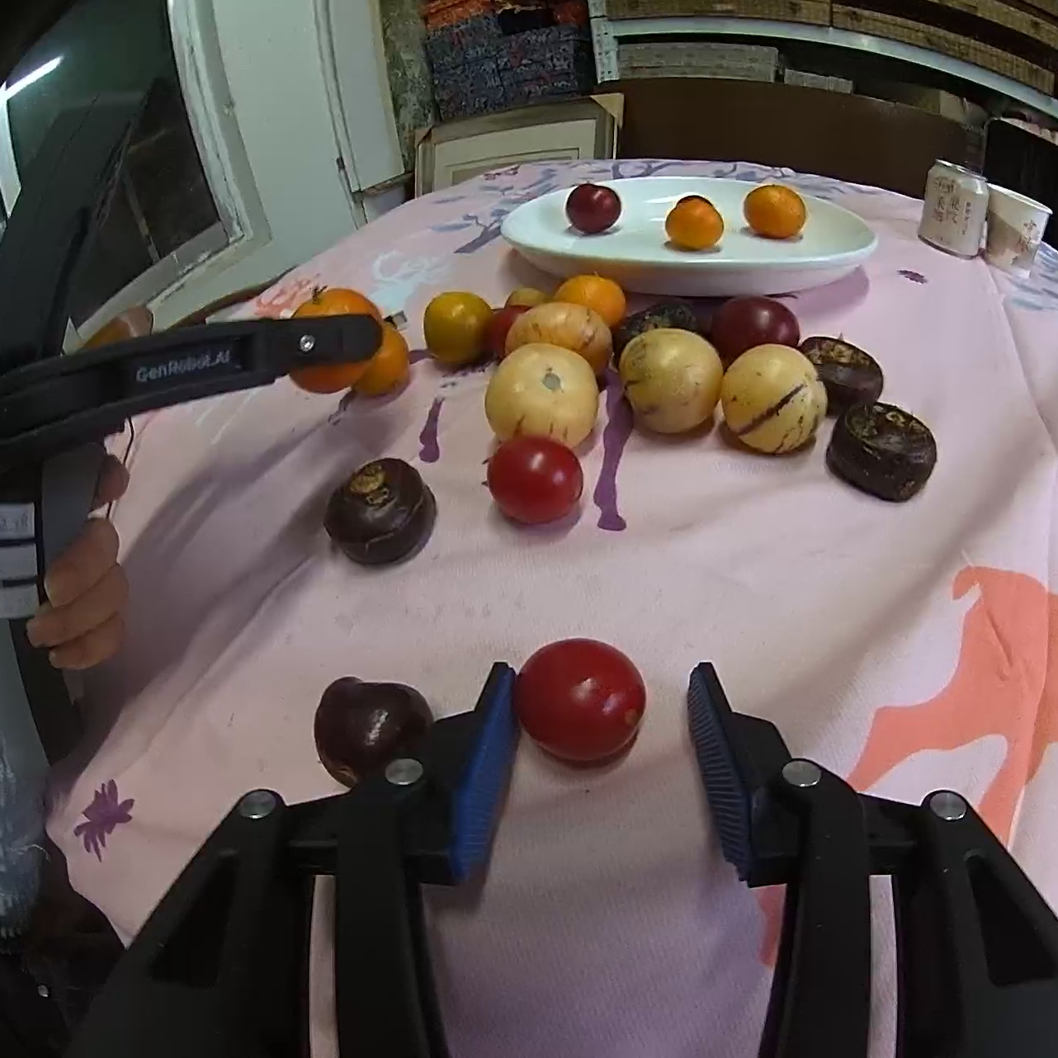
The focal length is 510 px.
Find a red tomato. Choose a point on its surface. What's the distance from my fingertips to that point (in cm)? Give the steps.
Where the fingertips would meet: pixel (609, 689), depth: about 12.9 cm
Red tomato: pixel (582, 700), depth: about 10.6 cm
Forward = object depth - fingertip depth = 10.6 - 12.9 = -2.3 cm
Right of the fingertips: about -0.6 cm
Down from the fingertips: about -0.4 cm
Distance = sqrt(forward^2 + right^2 + down^2) = sqrt((-2.3)^2 + (-0.6)^2 + (-0.4)^2) = 2.4 cm
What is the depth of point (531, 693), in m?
0.110
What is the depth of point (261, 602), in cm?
15.8
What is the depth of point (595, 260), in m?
0.225
